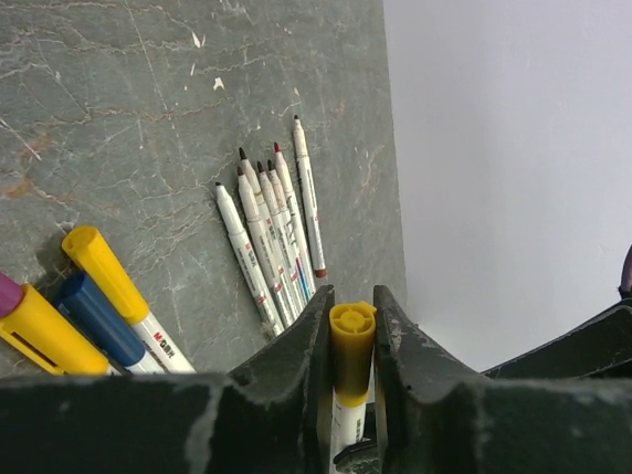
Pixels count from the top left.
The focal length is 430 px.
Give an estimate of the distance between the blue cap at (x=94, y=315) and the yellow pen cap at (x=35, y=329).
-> 2 cm
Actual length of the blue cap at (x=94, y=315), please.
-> 4 cm
